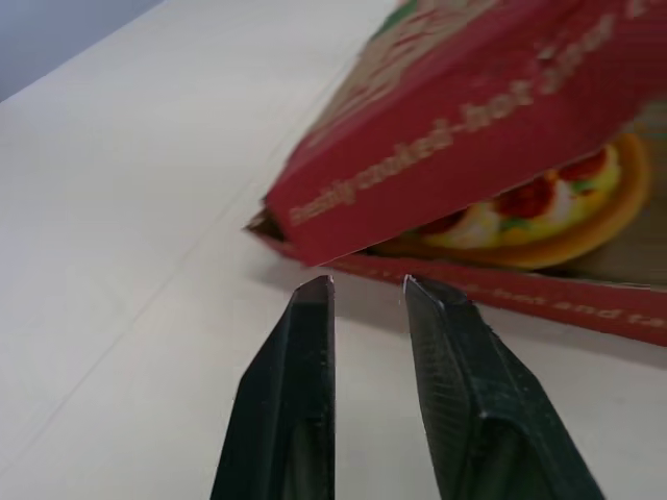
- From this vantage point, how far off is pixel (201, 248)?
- 11.0 inches
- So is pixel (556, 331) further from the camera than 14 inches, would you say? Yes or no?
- no
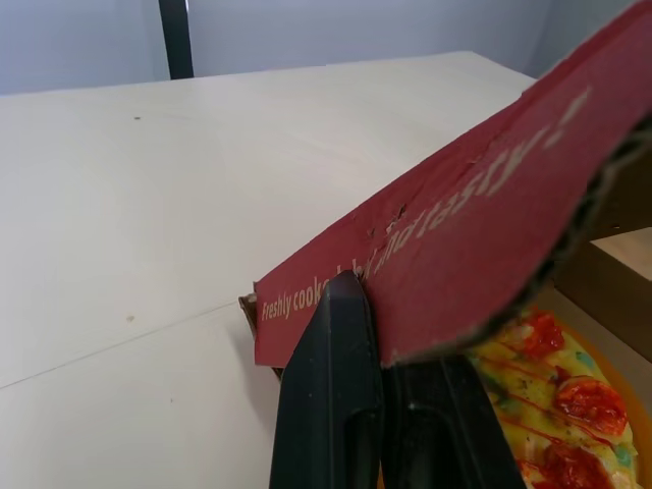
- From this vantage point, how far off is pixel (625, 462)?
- 7.6 inches
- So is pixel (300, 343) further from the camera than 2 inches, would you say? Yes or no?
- yes
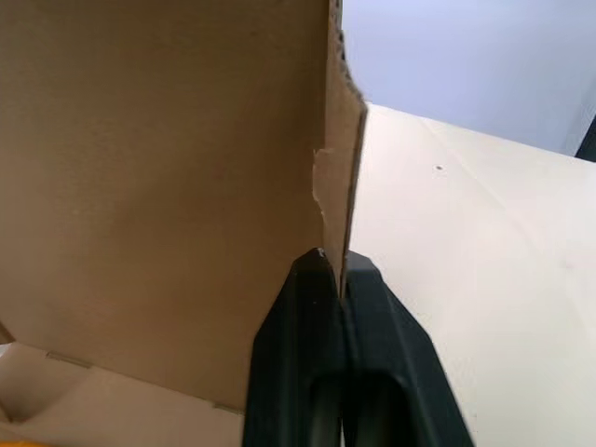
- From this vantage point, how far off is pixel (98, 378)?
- 8.0 inches
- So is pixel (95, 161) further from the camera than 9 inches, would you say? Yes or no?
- no
